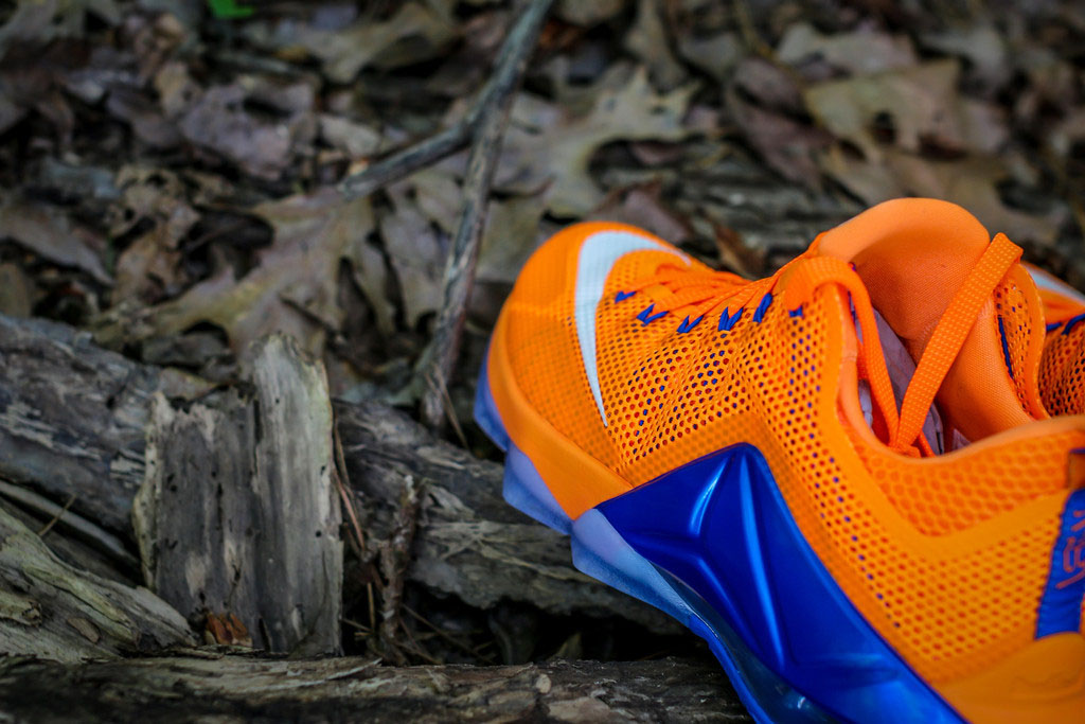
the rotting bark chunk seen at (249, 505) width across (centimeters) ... 8.0
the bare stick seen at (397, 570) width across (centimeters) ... 0.9
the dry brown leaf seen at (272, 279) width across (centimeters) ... 8.2
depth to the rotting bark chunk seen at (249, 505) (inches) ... 15.8
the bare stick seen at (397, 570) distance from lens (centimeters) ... 40.2
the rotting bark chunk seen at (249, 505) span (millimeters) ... 117
